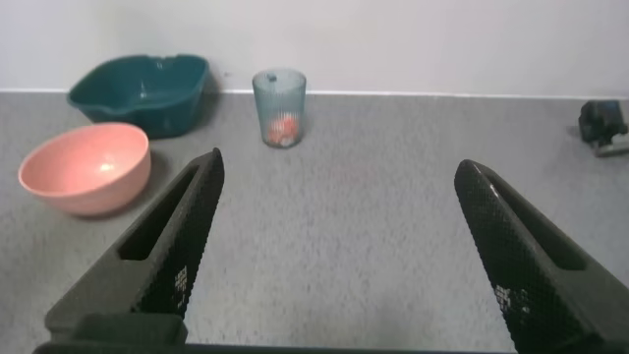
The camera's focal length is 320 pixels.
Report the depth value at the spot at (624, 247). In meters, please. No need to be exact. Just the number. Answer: 0.40
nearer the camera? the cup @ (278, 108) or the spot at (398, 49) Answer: cup @ (278, 108)
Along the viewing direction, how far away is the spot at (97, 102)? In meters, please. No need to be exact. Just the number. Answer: 0.57
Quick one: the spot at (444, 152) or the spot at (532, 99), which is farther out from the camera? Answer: spot at (532, 99)
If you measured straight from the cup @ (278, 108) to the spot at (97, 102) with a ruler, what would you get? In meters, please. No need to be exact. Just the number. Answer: 0.34
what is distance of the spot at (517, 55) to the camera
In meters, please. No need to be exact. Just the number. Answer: 0.65
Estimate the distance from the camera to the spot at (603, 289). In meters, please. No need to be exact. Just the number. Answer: 0.07
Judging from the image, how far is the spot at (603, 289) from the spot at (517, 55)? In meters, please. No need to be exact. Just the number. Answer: 0.73
